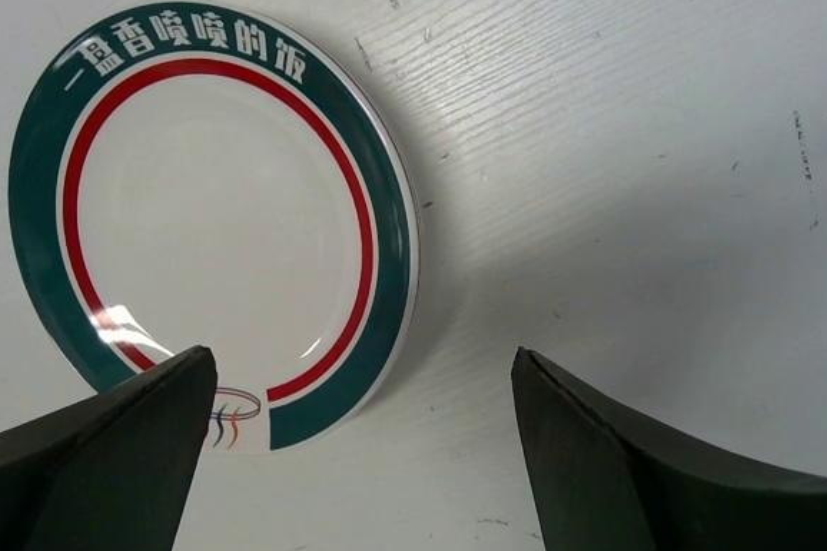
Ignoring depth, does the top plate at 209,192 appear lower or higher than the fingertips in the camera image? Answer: higher
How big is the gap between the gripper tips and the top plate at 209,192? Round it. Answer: 15 cm
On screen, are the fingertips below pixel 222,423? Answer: no
